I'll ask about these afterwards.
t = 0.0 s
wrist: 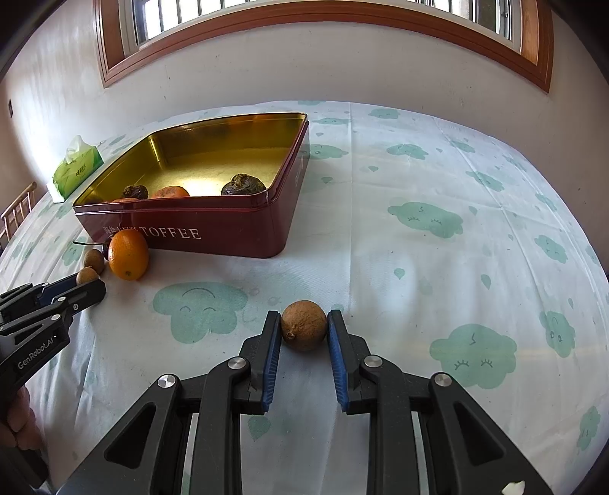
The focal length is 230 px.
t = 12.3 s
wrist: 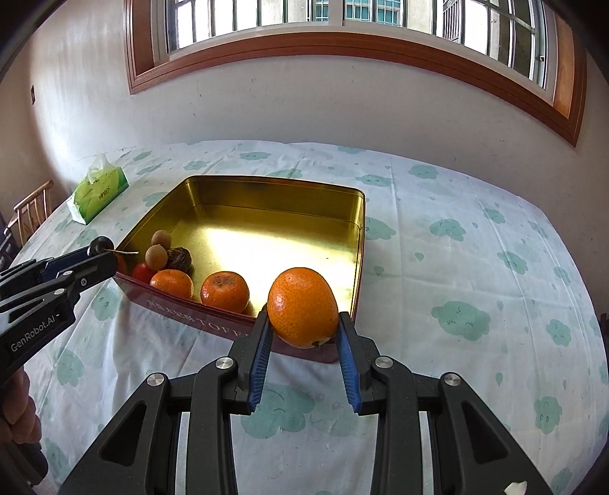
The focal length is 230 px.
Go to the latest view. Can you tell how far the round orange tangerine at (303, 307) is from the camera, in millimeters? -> The depth is 101mm.
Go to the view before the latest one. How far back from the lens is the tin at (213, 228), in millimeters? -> Roughly 145mm from the viewpoint.
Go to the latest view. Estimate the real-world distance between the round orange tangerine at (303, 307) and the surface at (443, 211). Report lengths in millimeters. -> approx 318mm
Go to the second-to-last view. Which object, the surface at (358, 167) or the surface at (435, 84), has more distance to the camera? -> That's the surface at (435, 84).
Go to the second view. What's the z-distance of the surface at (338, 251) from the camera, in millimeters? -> It's about 252mm away.
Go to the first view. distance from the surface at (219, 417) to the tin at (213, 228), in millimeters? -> About 119mm apart.
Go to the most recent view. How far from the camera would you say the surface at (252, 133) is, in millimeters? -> Maybe 614mm.
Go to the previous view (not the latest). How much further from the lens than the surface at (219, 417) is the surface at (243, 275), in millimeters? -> The gap is 103mm.
